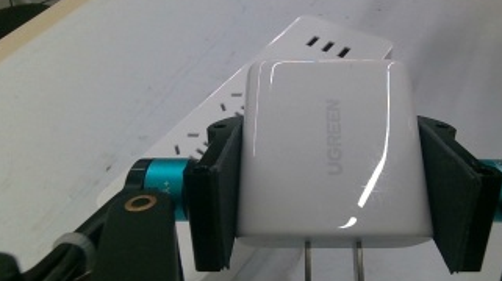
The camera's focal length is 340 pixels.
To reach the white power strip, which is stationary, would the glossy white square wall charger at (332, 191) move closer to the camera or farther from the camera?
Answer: farther
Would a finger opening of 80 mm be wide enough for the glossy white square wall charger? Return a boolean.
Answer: true
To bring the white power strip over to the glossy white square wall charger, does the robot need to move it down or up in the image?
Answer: down
